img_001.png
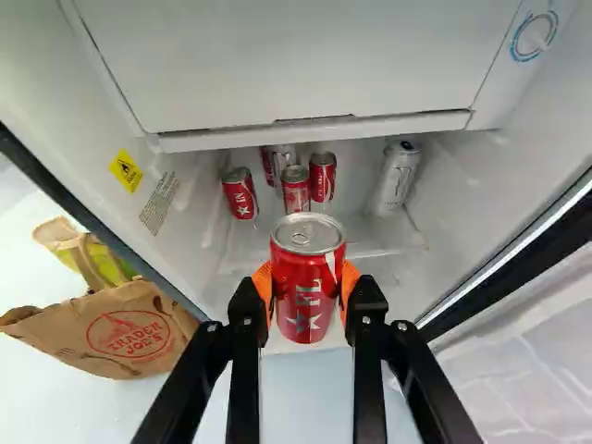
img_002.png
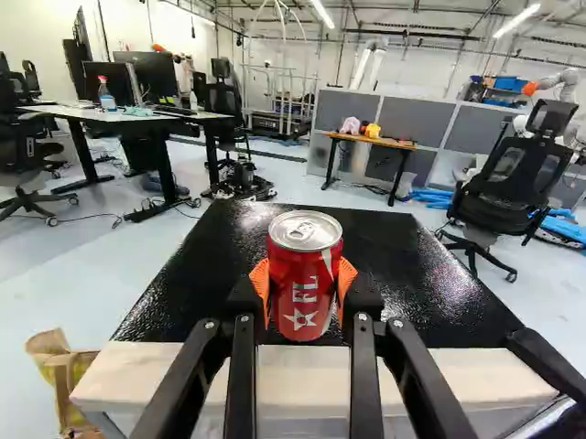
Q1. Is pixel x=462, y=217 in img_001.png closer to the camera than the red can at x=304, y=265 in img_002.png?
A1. no

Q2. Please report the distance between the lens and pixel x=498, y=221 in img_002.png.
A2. about 152.2 cm

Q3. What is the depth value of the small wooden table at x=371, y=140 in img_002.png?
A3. about 239.8 cm

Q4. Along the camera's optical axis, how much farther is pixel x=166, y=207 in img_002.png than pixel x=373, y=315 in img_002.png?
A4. about 180.6 cm

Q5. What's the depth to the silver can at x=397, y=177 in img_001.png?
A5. about 41.1 cm

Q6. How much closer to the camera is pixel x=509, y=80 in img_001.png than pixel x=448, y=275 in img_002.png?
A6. 14.0 cm

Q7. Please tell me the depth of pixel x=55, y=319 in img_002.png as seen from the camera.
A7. about 100.1 cm

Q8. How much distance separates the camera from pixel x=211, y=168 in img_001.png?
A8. about 37.9 cm

